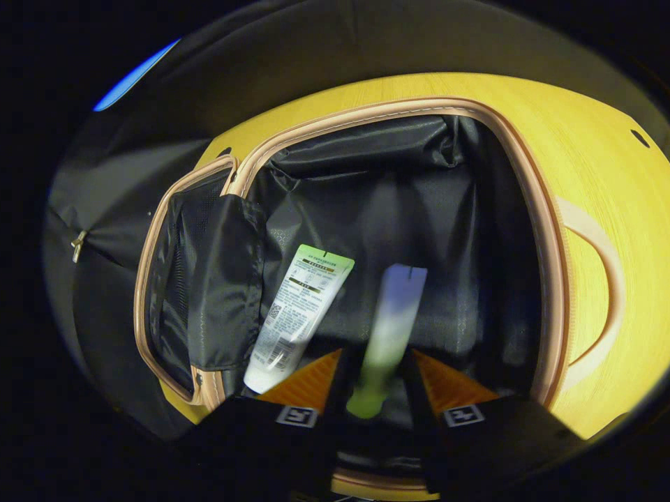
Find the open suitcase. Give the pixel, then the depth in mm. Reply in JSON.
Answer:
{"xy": [537, 229], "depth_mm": 78}

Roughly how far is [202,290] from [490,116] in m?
0.252

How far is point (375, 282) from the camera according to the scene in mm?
162

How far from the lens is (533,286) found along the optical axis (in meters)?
0.079

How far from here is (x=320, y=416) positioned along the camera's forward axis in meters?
0.063

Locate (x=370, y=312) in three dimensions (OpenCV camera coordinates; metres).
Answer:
(0.025, 0.051, 0.156)

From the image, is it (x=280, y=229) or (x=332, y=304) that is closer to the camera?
(x=332, y=304)

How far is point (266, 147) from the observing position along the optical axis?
19.9 centimetres

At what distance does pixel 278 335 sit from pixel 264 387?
0.053m

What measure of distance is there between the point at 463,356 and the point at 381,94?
0.385 meters

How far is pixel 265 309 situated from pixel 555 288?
208mm

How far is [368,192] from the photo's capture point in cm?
19.0

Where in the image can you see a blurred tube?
(389, 328)

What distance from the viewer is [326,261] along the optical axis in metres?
0.182

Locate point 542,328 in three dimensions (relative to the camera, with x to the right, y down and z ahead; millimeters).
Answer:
(96, 42, 66)

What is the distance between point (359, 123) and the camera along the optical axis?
0.155 metres

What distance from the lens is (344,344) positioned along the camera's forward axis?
0.155 m

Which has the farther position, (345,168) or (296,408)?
(345,168)

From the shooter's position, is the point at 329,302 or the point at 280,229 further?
the point at 280,229
